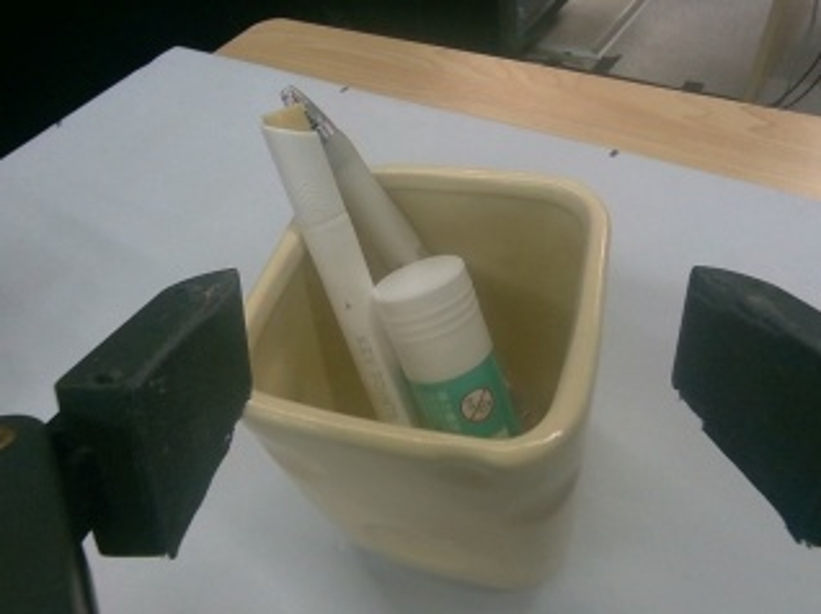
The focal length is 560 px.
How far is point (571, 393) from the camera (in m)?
0.11
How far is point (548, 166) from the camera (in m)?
0.32
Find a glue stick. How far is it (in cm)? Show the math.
Pixel: (424, 297)
Edge pixels: (404, 369), (489, 339)
Size in pixels = sqrt((489 - 404)^2 + (369 - 339)^2) = 90 px
Physical size: about 2.4 cm
Distance from the camera = focal length * physical size / size in pixels = 560 * 2.4 / 90 = 14.9 cm
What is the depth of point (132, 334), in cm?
7.6
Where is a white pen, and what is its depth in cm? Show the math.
Pixel: (321, 220)
Edge pixels: (322, 276), (363, 260)
Size in pixels = sqrt((363 - 322)^2 + (276 - 260)^2) = 44 px
Physical size: about 1.1 cm
Distance from the camera = focal length * physical size / size in pixels = 560 * 1.1 / 44 = 14.0 cm
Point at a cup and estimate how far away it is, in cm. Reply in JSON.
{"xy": [447, 501], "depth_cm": 12.1}
